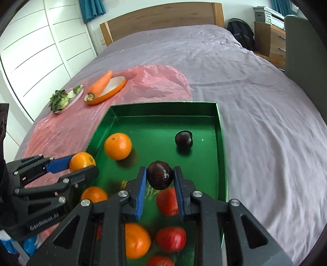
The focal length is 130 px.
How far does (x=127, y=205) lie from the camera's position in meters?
0.069

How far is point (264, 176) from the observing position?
12.9 centimetres

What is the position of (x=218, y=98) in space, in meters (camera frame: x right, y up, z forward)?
(0.133, 0.087, 0.255)

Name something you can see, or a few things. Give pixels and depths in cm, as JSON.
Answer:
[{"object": "loose orange", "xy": [118, 146], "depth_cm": 18.1}, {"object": "dark plum", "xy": [160, 177], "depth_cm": 10.0}, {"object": "purple cover", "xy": [255, 98], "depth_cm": 23.0}]

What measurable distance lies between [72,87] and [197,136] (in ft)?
2.495

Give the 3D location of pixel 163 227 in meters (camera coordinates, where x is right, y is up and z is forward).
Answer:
(0.004, -0.111, 0.126)

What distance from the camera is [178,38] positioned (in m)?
0.792

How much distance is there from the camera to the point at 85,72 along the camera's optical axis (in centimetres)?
74.4

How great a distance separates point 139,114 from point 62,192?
0.206 metres

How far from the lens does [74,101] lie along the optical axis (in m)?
0.432

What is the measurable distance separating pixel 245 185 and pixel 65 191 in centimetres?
21.1

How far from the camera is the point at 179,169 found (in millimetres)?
106

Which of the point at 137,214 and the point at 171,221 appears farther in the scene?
the point at 171,221

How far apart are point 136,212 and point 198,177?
117 mm

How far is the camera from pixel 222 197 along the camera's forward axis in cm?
12.0

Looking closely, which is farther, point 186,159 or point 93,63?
point 93,63

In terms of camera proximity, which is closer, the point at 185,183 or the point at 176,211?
the point at 185,183

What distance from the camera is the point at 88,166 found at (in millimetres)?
132
